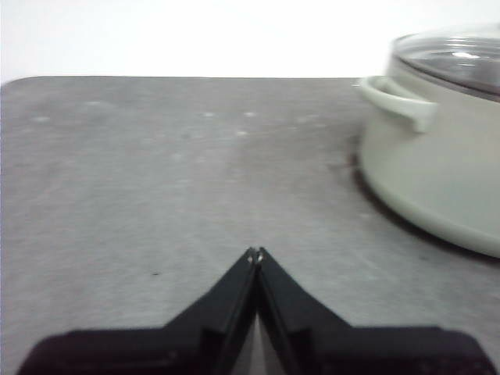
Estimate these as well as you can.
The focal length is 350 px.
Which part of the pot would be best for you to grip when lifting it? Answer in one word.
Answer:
Handles
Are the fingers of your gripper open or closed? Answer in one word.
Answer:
Closed
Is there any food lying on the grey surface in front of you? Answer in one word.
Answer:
No
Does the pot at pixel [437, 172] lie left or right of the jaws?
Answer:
Right
